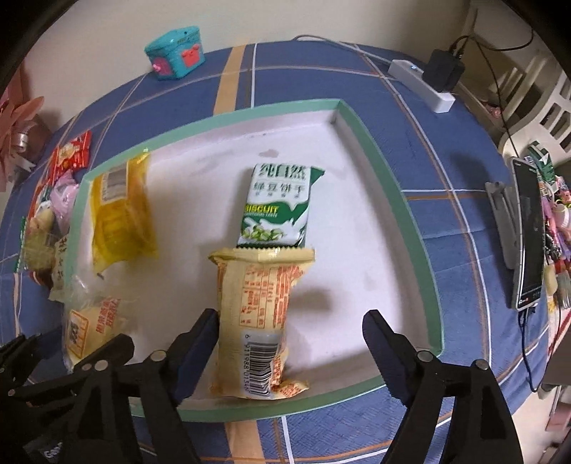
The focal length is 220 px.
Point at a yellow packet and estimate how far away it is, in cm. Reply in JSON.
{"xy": [118, 214], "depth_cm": 12.0}
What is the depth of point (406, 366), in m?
0.064
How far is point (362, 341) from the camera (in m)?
0.138
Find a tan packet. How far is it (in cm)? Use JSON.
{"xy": [257, 311], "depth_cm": 10.4}
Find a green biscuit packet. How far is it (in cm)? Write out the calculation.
Pixel: (277, 207)
Edges: (246, 199), (308, 213)
Apparent size = √((308 - 246)² + (213 - 199)²) = 64 px
Physical size ≈ 4.1 cm
Depth = focal length · physical size / apparent size = 220 · 4.1 / 64 = 14.1 cm
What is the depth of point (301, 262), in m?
0.123
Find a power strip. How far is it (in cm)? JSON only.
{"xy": [421, 84], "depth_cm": 20.9}
